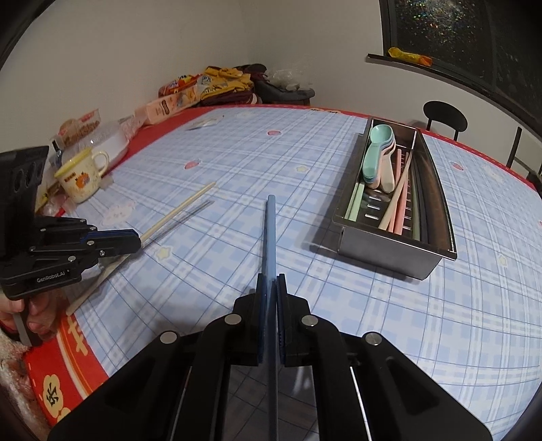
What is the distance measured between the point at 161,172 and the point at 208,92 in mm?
667

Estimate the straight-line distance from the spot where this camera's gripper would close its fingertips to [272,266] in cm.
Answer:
2.3

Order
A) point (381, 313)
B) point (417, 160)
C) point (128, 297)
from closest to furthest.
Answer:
1. point (381, 313)
2. point (128, 297)
3. point (417, 160)

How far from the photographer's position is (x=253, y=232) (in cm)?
19.1

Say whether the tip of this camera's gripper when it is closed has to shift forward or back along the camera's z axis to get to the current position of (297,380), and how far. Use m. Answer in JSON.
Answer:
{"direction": "back", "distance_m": 0.029}

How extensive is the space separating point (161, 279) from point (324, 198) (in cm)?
17.9

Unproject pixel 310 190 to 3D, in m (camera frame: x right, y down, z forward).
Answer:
(0.045, -0.038, 0.226)

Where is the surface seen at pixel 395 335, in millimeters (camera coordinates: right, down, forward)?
(86, 75, 108)

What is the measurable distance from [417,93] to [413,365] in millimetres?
1280

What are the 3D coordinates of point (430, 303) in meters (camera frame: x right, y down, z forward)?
(0.124, 0.060, 0.117)

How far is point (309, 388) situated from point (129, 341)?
0.14 metres

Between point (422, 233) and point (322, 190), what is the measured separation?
11.7 cm

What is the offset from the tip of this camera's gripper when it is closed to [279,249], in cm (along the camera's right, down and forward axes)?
(0.7, -1.6, 4.5)

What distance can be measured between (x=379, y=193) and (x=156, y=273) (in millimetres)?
245

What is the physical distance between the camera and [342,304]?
13.3 cm

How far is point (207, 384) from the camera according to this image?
0.153ft

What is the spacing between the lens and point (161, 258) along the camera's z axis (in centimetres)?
17.9

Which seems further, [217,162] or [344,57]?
[344,57]

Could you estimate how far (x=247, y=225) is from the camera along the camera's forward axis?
19.9cm

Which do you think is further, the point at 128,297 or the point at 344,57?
the point at 344,57

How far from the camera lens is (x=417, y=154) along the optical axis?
0.26 metres

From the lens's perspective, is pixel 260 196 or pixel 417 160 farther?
pixel 417 160

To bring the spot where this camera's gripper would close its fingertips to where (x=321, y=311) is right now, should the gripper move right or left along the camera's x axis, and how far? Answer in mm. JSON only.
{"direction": "right", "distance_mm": 34}

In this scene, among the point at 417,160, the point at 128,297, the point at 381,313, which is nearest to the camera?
the point at 381,313

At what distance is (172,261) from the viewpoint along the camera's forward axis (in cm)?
17.6

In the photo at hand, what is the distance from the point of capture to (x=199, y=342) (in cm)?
6.6

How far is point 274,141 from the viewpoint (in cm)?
33.5
